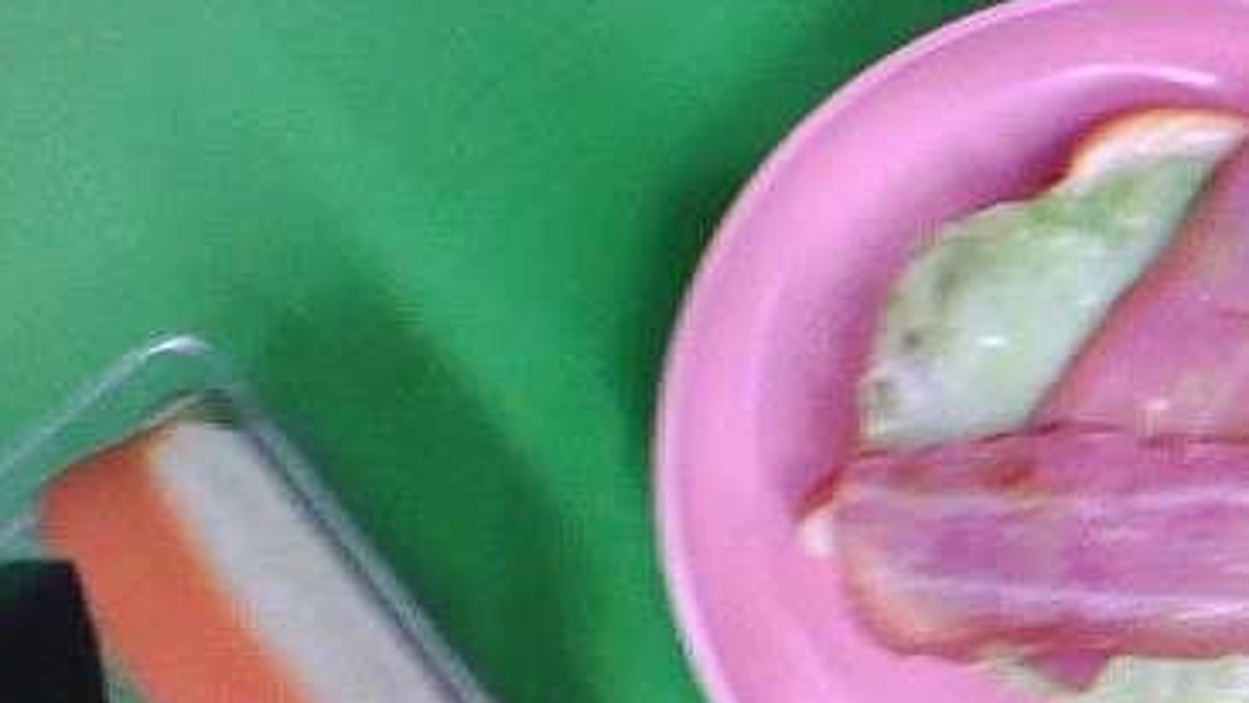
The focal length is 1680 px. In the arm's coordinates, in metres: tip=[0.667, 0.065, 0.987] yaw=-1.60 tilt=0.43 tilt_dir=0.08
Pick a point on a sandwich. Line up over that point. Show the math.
Sandwich: pixel (1172, 472)
Where the gripper would land: (803, 445)
Error right in the picture ~ 0.074 m
Error up in the picture ~ -0.002 m
Picture right, in the arm's axes = (cos(yaw), sin(yaw)) = (cos(-1.60), sin(-1.60)) = (-0.029, -1.000)
Picture up, in the arm's axes = (-sin(yaw), cos(yaw)) = (1.000, -0.029)
Move = error right * picture right + error up * picture up = 0.074 * (-0.029, -1.000) + (-0.002) * (1.000, -0.029) = (-0.004, -0.074) m
Goal = tip + move = (0.667, 0.065) + (-0.004, -0.074) = (0.663, -0.009) m
Distance to move = sqrt((-0.004)**2 + (-0.074)**2) = 0.074 m
Already lined up (within 0.02 m)? 0.074 >= 0.02, so no
